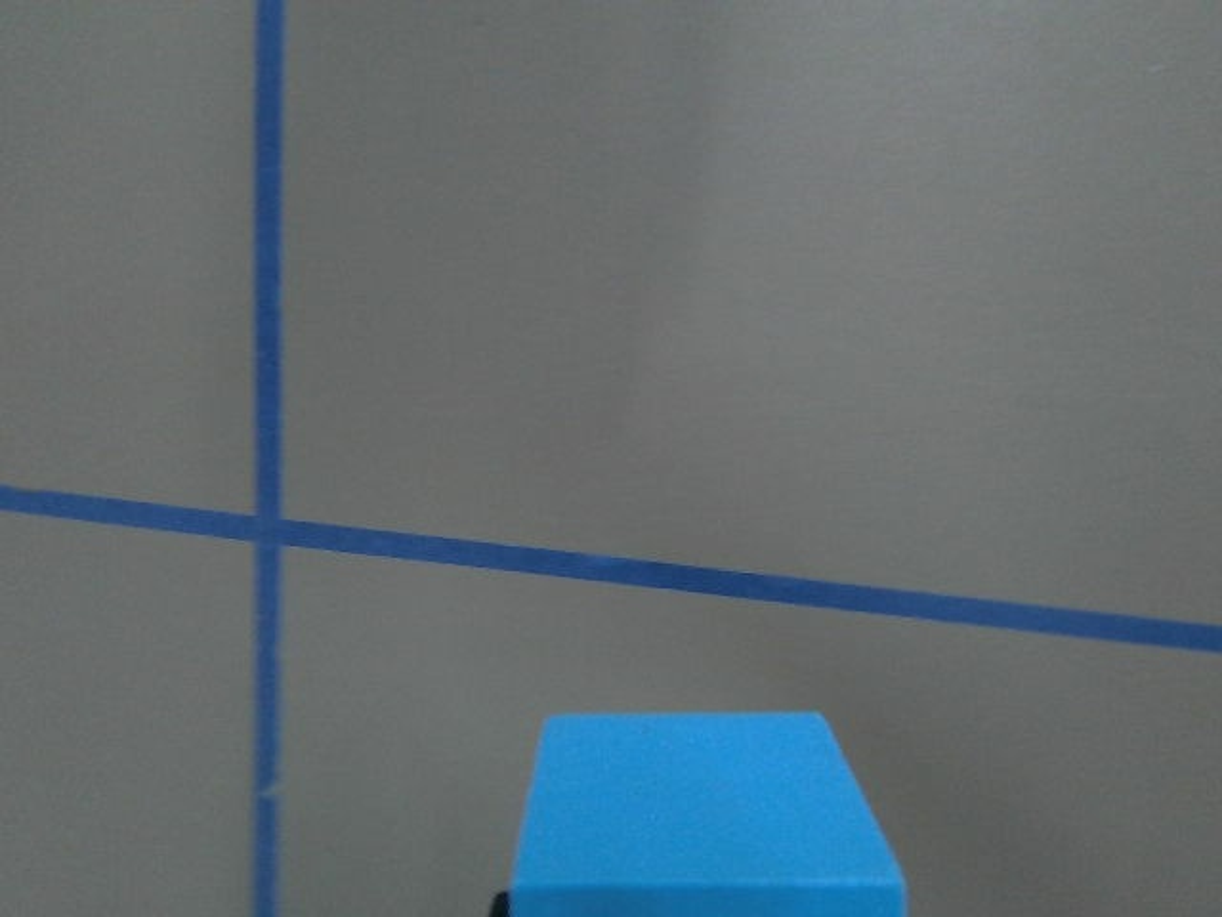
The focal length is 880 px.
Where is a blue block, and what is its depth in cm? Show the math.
Location: (659, 812)
Edges: (526, 814), (871, 814)
Apparent span = 871 - 526 = 345 px
True span: about 5.1 cm
Distance from the camera = focal length * true span / apparent span = 880 * 5.1 / 345 = 13.0 cm
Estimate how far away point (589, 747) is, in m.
0.146
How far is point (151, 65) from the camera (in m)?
0.319
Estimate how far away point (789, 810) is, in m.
0.130
